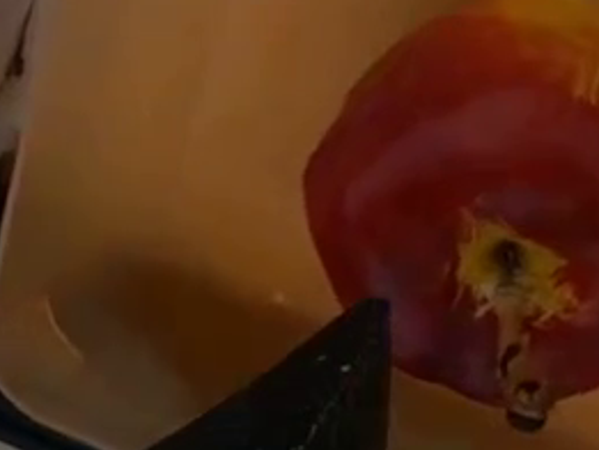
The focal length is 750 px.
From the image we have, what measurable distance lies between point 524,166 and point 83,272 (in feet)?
0.419

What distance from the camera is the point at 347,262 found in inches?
5.00

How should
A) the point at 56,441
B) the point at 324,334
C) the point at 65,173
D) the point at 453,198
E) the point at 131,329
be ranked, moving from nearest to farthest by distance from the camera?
the point at 324,334 < the point at 453,198 < the point at 65,173 < the point at 131,329 < the point at 56,441

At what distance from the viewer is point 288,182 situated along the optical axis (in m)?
0.213

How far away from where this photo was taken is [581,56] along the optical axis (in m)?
0.106

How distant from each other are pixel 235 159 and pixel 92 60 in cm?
6.3

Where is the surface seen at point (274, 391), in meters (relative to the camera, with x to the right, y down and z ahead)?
(-0.002, 0.016, 0.076)

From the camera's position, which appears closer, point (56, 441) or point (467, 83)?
point (467, 83)

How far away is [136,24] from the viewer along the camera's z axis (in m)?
0.165

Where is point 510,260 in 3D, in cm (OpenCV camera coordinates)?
(3.3, 0.6, 11.4)

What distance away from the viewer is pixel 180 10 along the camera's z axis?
0.578ft

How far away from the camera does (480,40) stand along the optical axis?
0.111 meters

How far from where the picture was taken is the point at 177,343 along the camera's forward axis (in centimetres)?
21.0

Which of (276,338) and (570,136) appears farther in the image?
(276,338)

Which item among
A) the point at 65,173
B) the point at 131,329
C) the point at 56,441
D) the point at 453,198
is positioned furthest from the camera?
the point at 56,441

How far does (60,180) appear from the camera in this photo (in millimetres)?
169

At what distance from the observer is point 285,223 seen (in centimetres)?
21.9

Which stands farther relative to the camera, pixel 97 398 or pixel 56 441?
pixel 56 441

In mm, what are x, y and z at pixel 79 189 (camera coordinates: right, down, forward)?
(-48, -8, 178)

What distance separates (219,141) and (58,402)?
0.077 metres

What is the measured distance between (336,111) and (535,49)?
0.096m

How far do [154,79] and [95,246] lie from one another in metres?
0.047

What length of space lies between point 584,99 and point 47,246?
0.405ft
